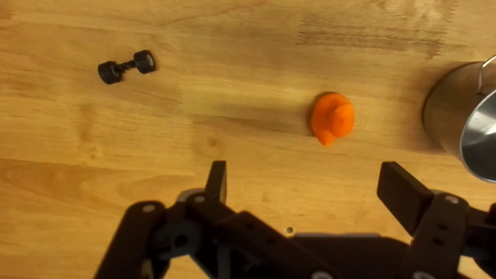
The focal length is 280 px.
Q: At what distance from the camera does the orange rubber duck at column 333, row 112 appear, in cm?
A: 25.9 cm
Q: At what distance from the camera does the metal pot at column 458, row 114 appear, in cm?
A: 23.8 cm
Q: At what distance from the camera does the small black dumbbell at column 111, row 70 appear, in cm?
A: 27.8 cm
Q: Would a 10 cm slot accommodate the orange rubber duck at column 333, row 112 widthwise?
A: Yes
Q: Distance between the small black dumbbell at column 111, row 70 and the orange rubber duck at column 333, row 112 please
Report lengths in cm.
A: 21.7 cm
